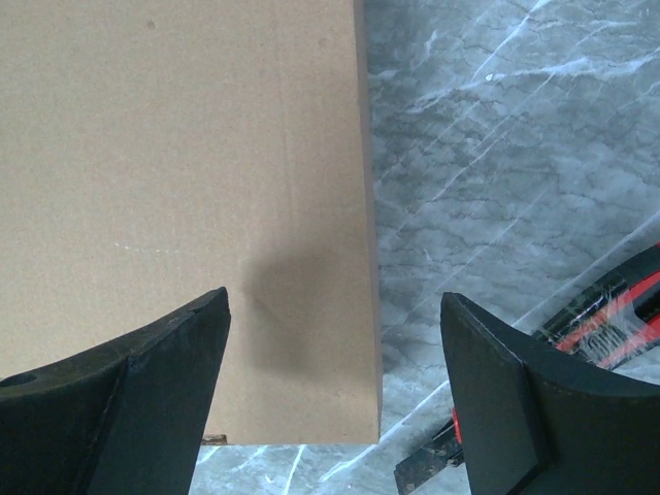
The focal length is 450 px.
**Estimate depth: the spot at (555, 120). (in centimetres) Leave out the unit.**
20

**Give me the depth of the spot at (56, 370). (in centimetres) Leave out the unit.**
9

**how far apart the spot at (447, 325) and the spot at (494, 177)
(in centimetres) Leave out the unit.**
10

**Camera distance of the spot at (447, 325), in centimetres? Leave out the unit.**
14

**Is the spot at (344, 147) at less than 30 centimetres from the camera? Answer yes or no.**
yes

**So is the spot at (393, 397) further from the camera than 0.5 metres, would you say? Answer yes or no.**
no

